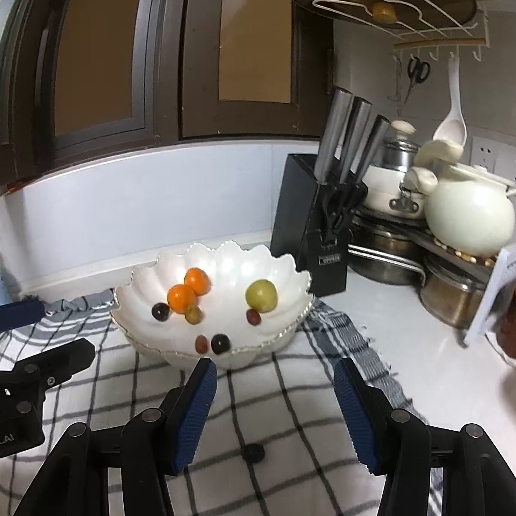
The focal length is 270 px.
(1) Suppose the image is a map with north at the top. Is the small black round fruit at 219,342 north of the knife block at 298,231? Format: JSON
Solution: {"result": "no"}
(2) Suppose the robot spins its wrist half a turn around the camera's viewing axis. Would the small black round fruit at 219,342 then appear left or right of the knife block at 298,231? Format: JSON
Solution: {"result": "right"}
